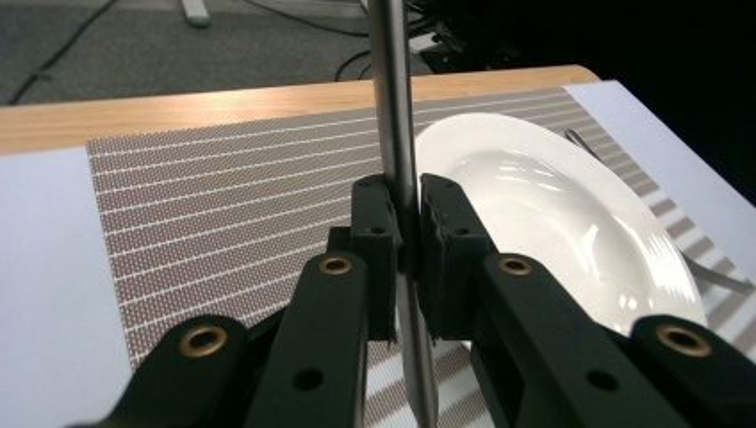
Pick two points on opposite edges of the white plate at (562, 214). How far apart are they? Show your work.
Real size ≈ 20.8 cm
Edges: (437, 123), (704, 320)
Size in the image = √((704 − 437)² + (320 − 123)²) = 332 px
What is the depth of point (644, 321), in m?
0.063
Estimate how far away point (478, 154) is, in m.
0.276
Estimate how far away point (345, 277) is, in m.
0.072
